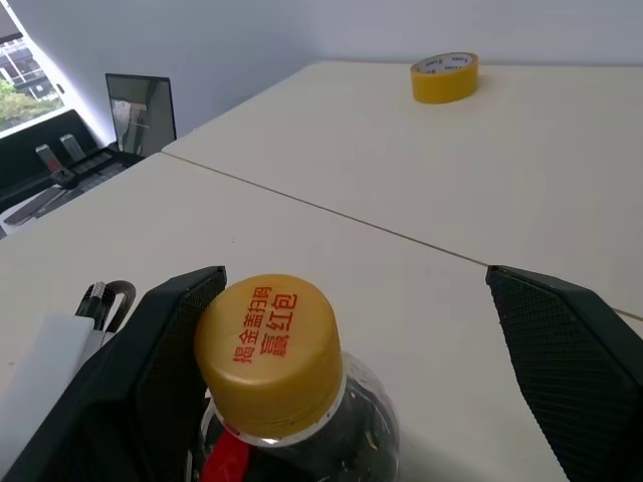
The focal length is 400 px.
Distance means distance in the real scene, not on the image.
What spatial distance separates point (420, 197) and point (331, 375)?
29.7cm

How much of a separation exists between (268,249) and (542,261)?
8.40 inches

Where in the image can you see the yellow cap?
[266,351]

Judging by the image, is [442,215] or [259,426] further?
[442,215]

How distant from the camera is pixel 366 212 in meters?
0.36

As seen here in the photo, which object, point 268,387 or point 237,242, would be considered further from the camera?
point 237,242

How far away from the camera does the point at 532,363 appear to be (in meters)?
0.08

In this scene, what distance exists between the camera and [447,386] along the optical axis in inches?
8.38

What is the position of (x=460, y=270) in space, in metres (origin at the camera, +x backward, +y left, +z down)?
(-0.278, -0.102, 0.021)

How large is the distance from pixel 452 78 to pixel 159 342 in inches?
19.98

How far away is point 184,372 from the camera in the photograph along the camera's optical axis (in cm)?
7.2

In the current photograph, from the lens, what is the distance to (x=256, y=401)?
0.245 feet

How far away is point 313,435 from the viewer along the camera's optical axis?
0.299 feet

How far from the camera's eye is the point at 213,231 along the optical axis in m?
0.40

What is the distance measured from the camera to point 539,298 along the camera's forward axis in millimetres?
79

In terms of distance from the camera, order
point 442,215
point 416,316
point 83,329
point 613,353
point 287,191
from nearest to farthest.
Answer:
point 613,353 < point 83,329 < point 416,316 < point 442,215 < point 287,191

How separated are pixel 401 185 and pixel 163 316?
0.34 metres

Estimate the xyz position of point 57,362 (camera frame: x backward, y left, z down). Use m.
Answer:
(-0.102, 0.067, 0.031)
